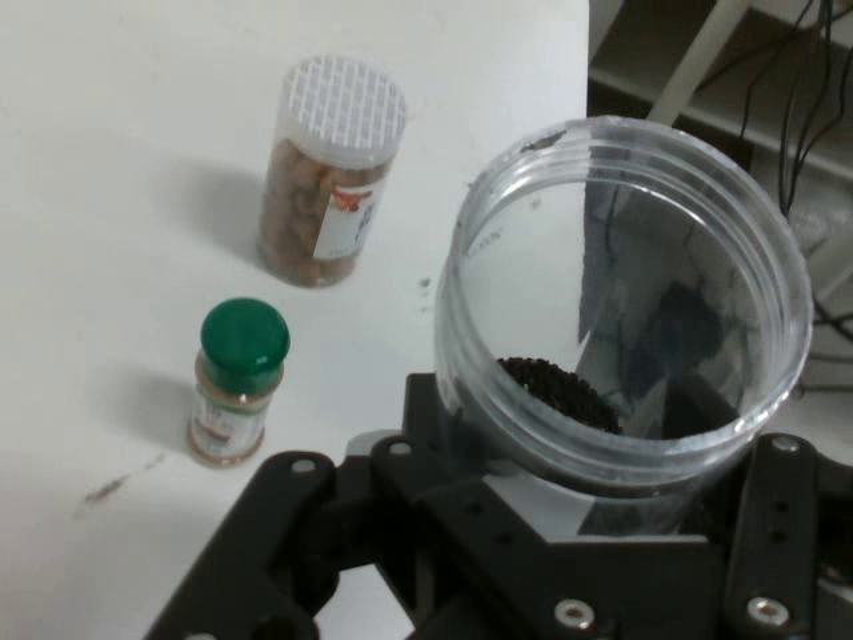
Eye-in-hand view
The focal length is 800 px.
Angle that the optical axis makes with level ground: 53°
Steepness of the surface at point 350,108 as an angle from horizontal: 4°
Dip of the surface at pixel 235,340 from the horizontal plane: 3°
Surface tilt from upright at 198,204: 90°
